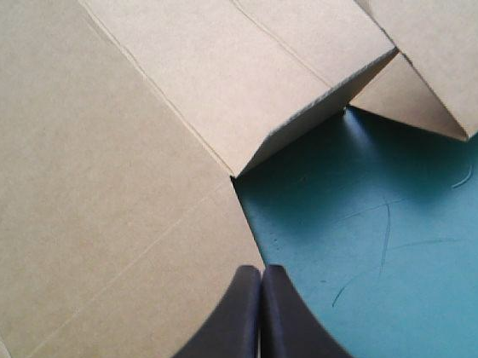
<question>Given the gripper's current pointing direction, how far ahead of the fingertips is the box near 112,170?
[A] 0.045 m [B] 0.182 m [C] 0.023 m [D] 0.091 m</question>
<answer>B</answer>
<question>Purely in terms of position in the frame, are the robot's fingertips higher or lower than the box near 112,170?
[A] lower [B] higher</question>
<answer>A</answer>
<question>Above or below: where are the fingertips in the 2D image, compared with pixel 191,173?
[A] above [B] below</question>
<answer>B</answer>
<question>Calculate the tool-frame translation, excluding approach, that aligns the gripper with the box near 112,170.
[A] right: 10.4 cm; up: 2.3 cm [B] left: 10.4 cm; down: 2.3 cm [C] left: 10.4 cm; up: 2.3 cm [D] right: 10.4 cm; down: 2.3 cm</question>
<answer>B</answer>
